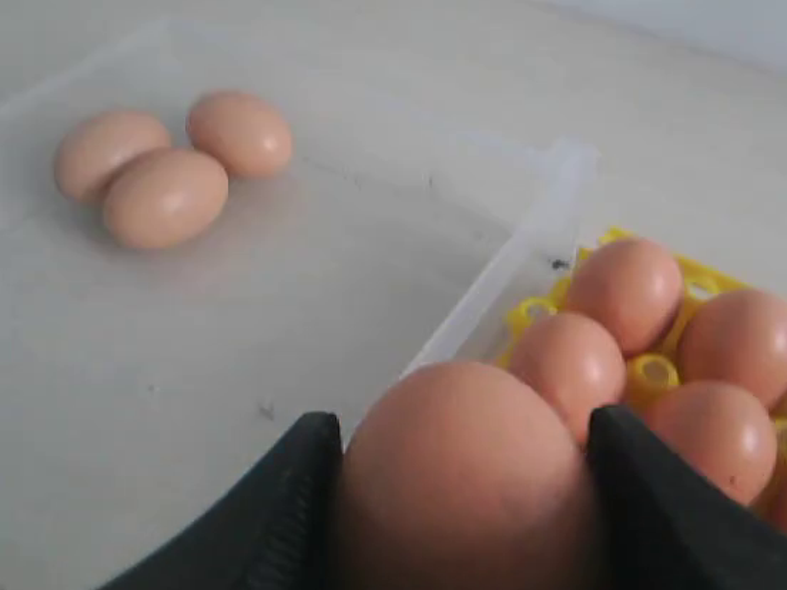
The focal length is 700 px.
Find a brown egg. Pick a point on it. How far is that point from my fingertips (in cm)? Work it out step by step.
Where the fingertips would meet: at (463, 463), depth ≈ 12.0 cm
Brown egg: at (466, 529), depth ≈ 8.8 cm
Forward = object depth - fingertip depth = 8.8 - 12.0 = -3.2 cm
Right of the fingertips ≈ 0.0 cm
Down from the fingertips ≈ -0.1 cm
Straight-line distance = √(forward² + right² + down²) = √((-3.2)² + 0.0² + (-0.1)²) = 3.2 cm
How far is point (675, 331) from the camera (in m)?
0.271
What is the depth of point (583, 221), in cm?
37.4
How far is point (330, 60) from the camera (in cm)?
46.1
